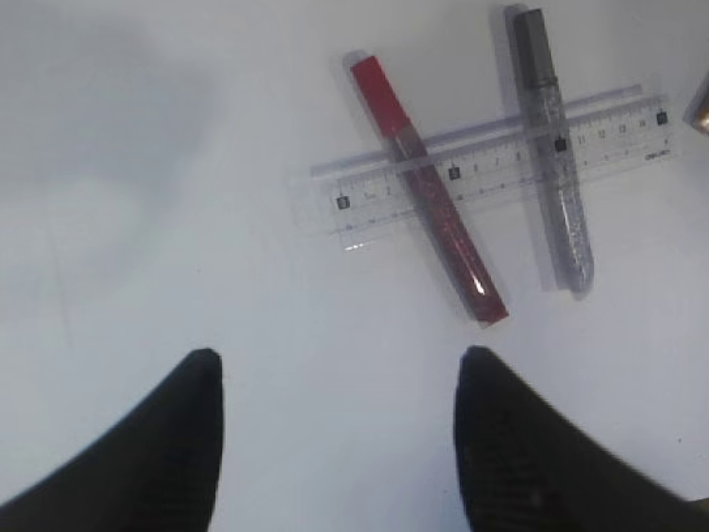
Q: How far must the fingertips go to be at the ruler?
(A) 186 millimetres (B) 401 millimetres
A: A
